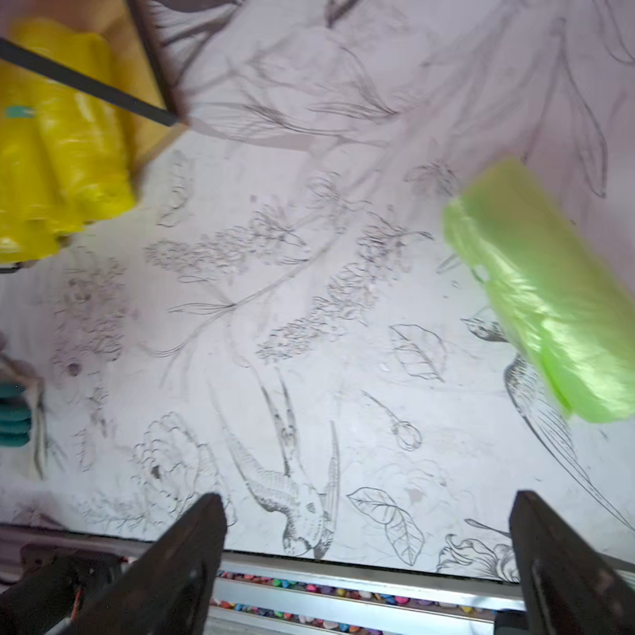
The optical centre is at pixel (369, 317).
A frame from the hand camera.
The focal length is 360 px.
Where does the teal label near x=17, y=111 lie, in centimeters, relative to the point between the gripper's closed fingertips? Use camera axes x right, y down, z forward.
(-30.9, -21.6, 22.0)
I'm trying to figure out where the lime green roll is compared to the tips of the gripper fingers. Can you give me x, y, z in centimeters? The axes follow the camera: x right, y down, z forward.
(11.7, -2.7, 7.7)
